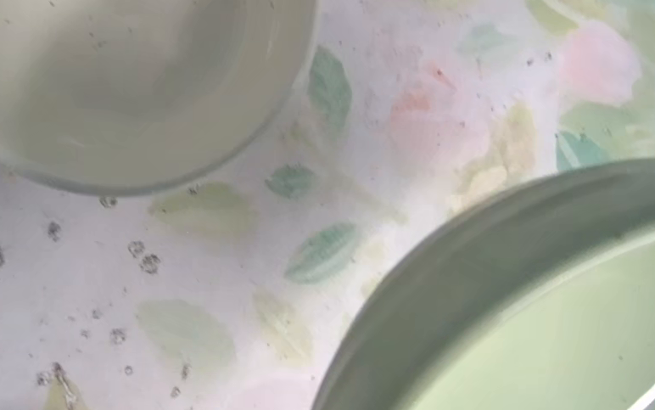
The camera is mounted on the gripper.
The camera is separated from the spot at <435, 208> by 25.0 cm.
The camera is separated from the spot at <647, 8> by 25.0 cm.
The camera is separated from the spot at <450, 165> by 24.8 cm.
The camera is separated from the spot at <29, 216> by 22.9 cm.
